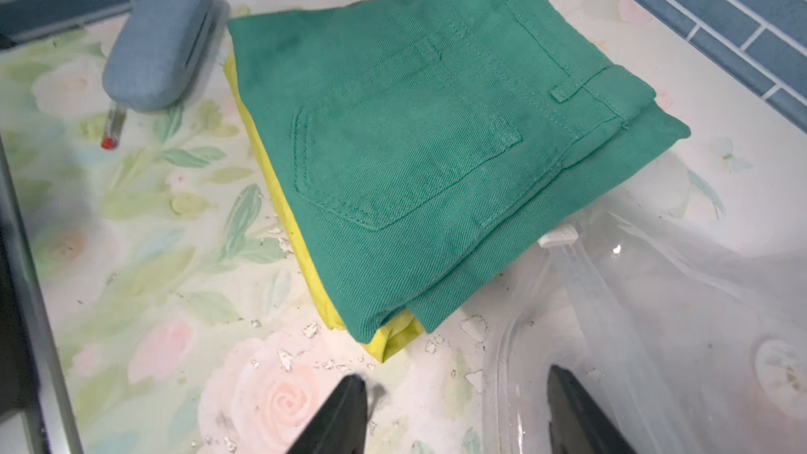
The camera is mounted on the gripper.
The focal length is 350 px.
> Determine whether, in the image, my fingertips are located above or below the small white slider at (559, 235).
below
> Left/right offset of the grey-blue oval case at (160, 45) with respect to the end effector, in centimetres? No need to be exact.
28 left
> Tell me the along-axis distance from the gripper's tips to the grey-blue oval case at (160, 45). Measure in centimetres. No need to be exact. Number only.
29
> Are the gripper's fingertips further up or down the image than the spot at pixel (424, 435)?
up
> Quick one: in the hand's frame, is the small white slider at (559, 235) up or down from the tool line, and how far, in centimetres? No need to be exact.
4 down
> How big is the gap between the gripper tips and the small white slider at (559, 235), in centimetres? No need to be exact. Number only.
15
